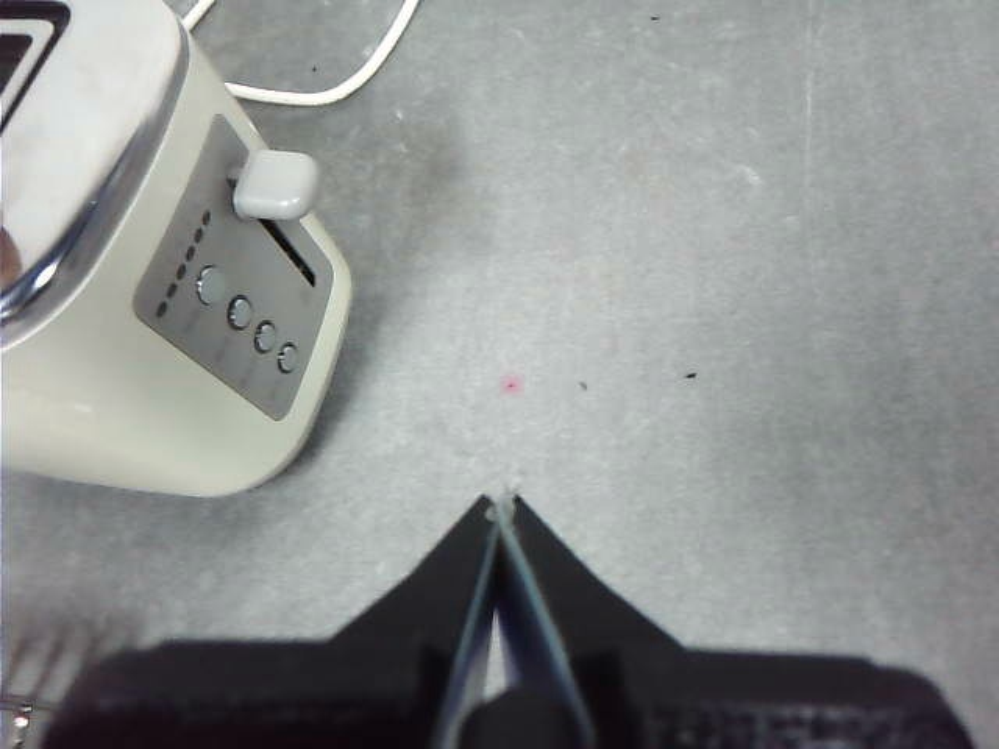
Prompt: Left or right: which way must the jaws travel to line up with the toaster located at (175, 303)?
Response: Going by the photo, left.

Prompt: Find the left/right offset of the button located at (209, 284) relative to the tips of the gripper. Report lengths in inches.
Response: Probably 4.2 in to the left.

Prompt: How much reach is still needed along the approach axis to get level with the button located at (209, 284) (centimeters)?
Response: Approximately 13.3 cm.

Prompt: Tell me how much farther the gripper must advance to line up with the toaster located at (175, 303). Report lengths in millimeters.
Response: Roughly 117 mm.

